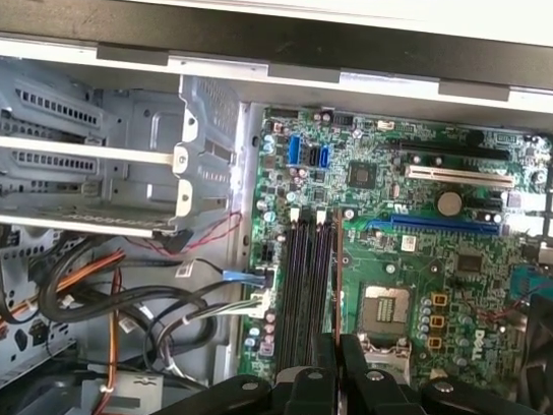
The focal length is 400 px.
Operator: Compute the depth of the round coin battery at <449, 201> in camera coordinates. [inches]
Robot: Looks like 13.0 in.
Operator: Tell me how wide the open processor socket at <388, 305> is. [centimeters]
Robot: Around 4.0 cm across.
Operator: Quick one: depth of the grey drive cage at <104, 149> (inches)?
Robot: Close to 7.7 in.
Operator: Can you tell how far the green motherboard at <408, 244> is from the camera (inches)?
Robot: 13.3 in, roughly.
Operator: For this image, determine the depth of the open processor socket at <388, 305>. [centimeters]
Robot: The depth is 34.3 cm.
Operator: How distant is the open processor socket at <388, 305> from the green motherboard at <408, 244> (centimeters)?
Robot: About 5.5 cm.
